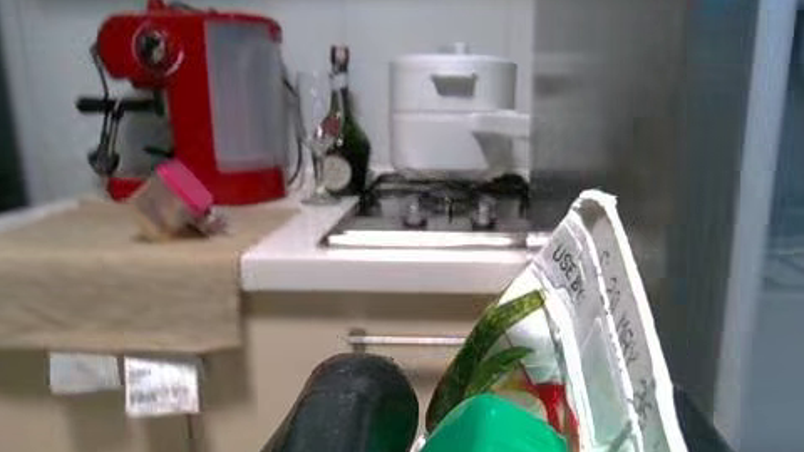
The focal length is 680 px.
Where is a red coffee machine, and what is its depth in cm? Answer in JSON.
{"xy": [208, 66], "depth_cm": 96.2}
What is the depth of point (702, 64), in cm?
23.3
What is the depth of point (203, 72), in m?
0.96
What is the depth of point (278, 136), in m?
1.08
